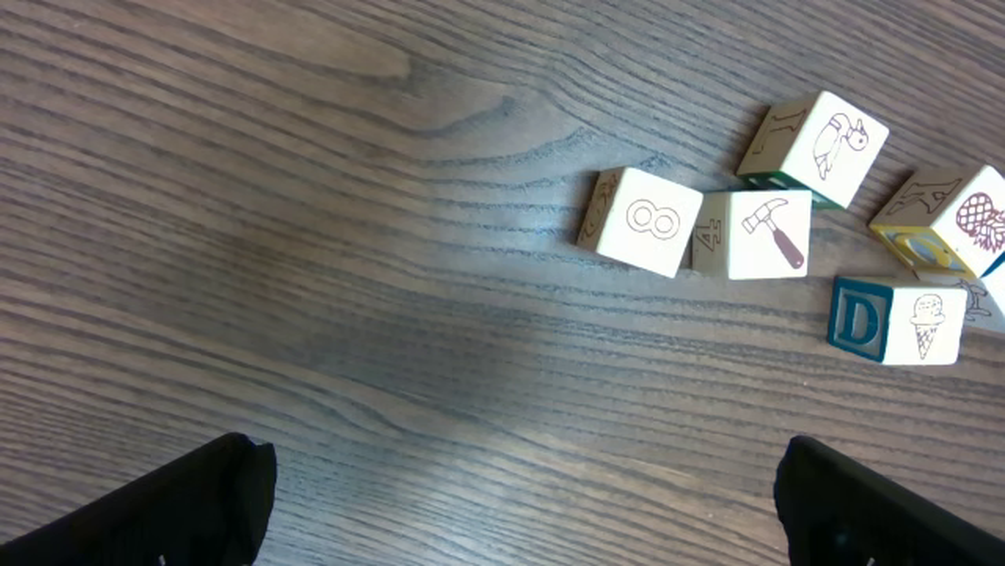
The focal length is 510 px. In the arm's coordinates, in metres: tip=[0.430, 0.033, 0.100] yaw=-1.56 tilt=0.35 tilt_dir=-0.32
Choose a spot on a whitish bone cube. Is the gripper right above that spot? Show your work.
Whitish bone cube: pixel (751, 227)
Going straight down, the gripper lands at: (469, 335)
Gap right in the picture ~ 0.097 m
Gap up in the picture ~ 0.043 m
Picture right, in the arm's axes = (cos(yaw), sin(yaw)) = (cos(-1.56), sin(-1.56)) = (0.011, -1.000)
Picture up, in the arm's axes = (-sin(yaw), cos(yaw)) = (1.000, 0.011)
Move = gap right * picture right + gap up * picture up = 0.097 * (0.011, -1.000) + 0.043 * (1.000, 0.011) = (0.044, -0.097) m
New position = tip + move = (0.430, 0.033) + (0.044, -0.097) = (0.474, -0.064) m
Length of the move = sqrt(0.044**2 + (-0.097)**2) = 0.107 m
Lined up (within 0.02 m)? 0.107 >= 0.02, so no
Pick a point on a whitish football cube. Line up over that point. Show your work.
Whitish football cube: pixel (644, 206)
Going straight down, the gripper lands at: (469, 335)
Gap right in the picture ~ 0.058 m
Gap up in the picture ~ 0.050 m
Picture right, in the arm's axes = (cos(yaw), sin(yaw)) = (cos(-1.56), sin(-1.56)) = (0.011, -1.000)
Picture up, in the arm's axes = (-sin(yaw), cos(yaw)) = (1.000, 0.011)
Move = gap right * picture right + gap up * picture up = 0.058 * (0.011, -1.000) + 0.050 * (1.000, 0.011) = (0.051, -0.057) m
New position = tip + move = (0.430, 0.033) + (0.051, -0.057) = (0.481, -0.024) m
Length of the move = sqrt(0.051**2 + (-0.057)**2) = 0.076 m
Already lined up (within 0.02 m)? 0.076 >= 0.02, so no
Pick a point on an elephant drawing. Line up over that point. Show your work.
Elephant drawing: pixel (839, 134)
Going straight down, the gripper lands at: (469, 335)
Gap right in the picture ~ 0.127 m
Gap up in the picture ~ 0.076 m
Picture right, in the arm's axes = (cos(yaw), sin(yaw)) = (cos(-1.56), sin(-1.56)) = (0.011, -1.000)
Picture up, in the arm's axes = (-sin(yaw), cos(yaw)) = (1.000, 0.011)
Move = gap right * picture right + gap up * picture up = 0.127 * (0.011, -1.000) + 0.076 * (1.000, 0.011) = (0.077, -0.126) m
New position = tip + move = (0.430, 0.033) + (0.077, -0.126) = (0.507, -0.093) m
Length of the move = sqrt(0.077**2 + (-0.126)**2) = 0.148 m
Already lined up (within 0.02 m)? 0.148 >= 0.02, so no
